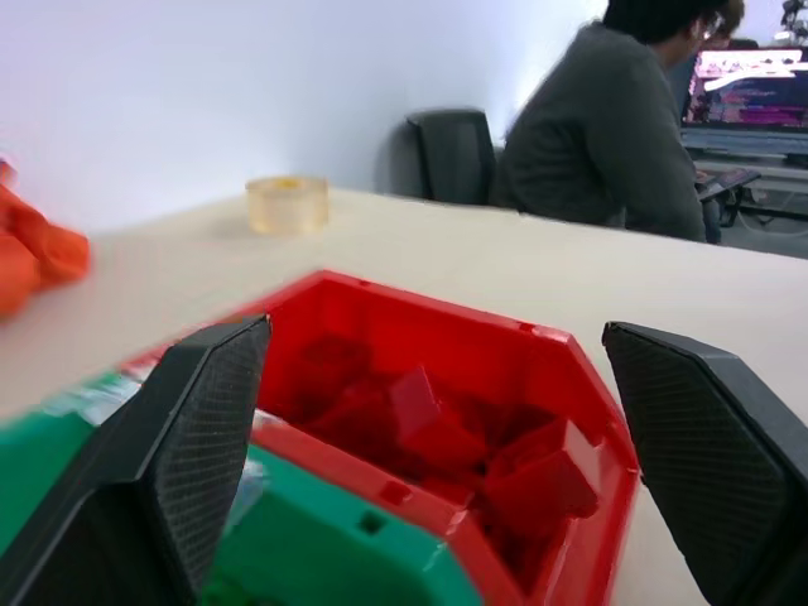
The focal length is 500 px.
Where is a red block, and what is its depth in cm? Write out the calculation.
Pixel: (543, 480)
Edges: (492, 504), (598, 457)
Size in pixels = √((598 - 492)² + (504 - 457)²) = 116 px
True size ≈ 4.5 cm
Distance = focal length × true size / size in pixels = 500 × 4.5 / 116 = 19.4 cm
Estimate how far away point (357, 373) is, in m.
0.281
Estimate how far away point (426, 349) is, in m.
0.268
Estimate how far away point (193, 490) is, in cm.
6.5
